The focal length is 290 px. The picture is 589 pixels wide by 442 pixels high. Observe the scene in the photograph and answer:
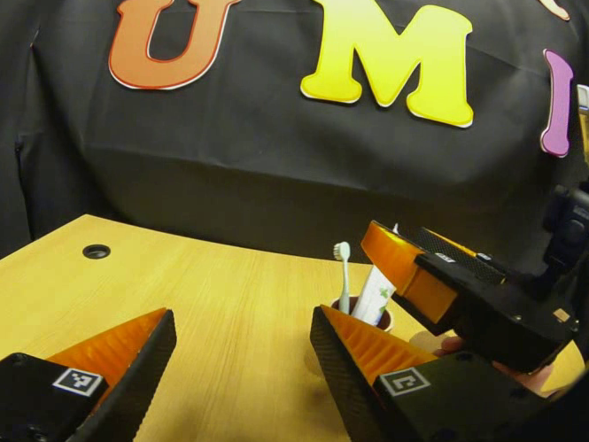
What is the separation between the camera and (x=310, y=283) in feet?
1.444

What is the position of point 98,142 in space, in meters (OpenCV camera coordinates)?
(-0.379, -0.170, 0.436)

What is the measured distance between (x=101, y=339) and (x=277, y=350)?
0.771 feet

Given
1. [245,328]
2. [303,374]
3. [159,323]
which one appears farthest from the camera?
[245,328]

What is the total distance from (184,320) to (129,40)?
23.25 inches

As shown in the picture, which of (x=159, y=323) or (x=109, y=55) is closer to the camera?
(x=159, y=323)

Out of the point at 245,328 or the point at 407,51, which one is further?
the point at 407,51

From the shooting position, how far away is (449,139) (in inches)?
17.52

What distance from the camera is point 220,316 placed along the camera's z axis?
0.327 metres

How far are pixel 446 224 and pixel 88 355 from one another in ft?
1.908

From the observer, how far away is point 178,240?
480 mm

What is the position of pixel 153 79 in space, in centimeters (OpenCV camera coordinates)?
(-25.7, -30.1, 41.9)

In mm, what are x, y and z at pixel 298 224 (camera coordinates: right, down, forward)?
(7, 7, 507)

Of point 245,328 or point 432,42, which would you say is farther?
point 432,42

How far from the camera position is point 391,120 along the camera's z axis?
440 mm

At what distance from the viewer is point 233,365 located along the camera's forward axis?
0.257 m

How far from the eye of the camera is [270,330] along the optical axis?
1.057ft

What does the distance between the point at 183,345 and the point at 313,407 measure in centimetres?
15.6

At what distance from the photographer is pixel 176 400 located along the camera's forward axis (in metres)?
0.193

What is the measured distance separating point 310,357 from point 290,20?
0.598m

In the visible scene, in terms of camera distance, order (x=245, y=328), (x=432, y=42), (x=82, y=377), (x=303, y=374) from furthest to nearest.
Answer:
(x=432, y=42) > (x=245, y=328) > (x=303, y=374) > (x=82, y=377)

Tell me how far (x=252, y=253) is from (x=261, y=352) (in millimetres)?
238

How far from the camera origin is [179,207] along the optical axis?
495 millimetres
